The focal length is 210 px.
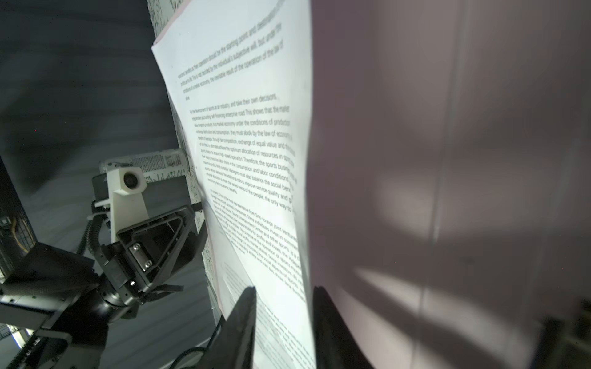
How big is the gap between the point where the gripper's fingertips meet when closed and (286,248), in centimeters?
3.0

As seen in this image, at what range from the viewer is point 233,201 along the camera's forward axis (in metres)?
0.166

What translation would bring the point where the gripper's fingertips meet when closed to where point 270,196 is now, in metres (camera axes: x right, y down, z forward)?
(-0.008, -0.042, 0.023)

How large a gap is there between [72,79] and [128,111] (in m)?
0.102

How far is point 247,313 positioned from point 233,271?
5.95 inches

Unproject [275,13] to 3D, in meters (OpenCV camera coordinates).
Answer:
(-0.003, -0.054, 0.072)

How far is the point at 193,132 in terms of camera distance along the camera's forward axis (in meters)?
0.204

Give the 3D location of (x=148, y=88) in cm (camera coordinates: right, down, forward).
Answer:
(-32.4, -20.5, 49.4)

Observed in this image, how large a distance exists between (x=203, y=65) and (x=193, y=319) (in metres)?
0.788

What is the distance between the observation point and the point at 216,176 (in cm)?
18.4

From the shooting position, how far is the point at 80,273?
24.1 centimetres

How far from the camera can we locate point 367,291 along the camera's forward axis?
0.081m

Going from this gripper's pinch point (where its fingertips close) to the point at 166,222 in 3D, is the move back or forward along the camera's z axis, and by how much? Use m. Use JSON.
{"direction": "forward", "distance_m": 0.142}

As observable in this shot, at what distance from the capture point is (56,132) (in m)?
0.425

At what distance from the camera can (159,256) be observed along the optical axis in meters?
0.223

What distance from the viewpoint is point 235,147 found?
132 millimetres

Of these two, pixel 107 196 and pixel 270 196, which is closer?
pixel 270 196

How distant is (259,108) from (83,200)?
0.585m

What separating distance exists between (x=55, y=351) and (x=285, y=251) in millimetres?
311

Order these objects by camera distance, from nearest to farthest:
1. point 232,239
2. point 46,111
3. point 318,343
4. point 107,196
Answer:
point 318,343, point 232,239, point 107,196, point 46,111

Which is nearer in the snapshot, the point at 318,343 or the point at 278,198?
the point at 318,343

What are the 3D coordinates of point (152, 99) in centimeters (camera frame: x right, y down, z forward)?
(-32.0, -18.2, 50.3)

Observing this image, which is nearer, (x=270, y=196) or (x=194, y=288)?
(x=270, y=196)

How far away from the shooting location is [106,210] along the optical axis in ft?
0.824

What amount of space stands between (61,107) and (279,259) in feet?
1.862

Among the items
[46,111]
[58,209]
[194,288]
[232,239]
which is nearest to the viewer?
[232,239]

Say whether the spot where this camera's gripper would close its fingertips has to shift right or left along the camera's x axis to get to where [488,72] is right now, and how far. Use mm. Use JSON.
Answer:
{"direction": "right", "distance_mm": 44}
